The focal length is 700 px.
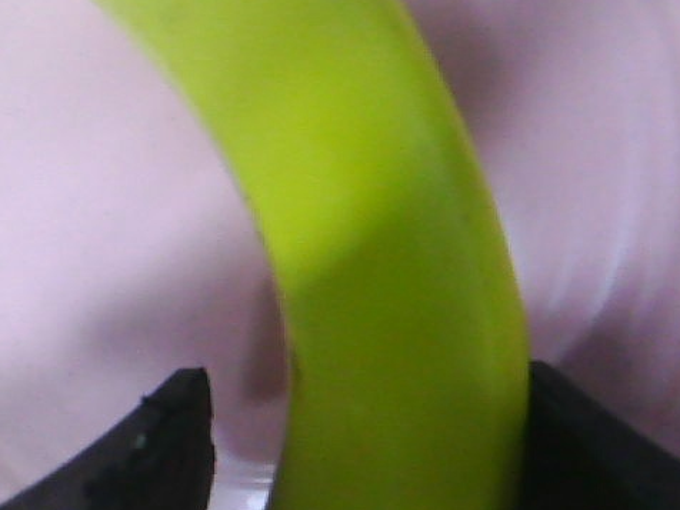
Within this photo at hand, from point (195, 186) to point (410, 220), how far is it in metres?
0.059

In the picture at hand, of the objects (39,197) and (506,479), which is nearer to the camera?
(506,479)

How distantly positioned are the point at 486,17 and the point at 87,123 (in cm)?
7.7

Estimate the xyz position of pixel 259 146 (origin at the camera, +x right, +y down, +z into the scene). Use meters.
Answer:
(-0.011, -0.014, 0.093)

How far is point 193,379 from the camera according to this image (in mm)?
107

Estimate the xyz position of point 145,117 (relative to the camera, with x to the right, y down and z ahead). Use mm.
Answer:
(-37, -26, 135)

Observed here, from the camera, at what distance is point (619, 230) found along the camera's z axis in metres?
0.123

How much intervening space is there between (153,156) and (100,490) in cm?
7.5

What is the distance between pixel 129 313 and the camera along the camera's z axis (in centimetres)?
13.6

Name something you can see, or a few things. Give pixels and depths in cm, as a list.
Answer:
- banana (369,220): 9.0 cm

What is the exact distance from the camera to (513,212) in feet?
0.415

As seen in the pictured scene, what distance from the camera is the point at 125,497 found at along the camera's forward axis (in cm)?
7.7

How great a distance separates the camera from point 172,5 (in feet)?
0.301

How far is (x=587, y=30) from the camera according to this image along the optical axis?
0.123 m

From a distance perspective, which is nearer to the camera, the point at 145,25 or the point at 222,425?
the point at 145,25

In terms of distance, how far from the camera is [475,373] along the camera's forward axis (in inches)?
3.64

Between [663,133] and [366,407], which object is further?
[663,133]

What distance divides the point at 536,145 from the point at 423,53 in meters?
0.042
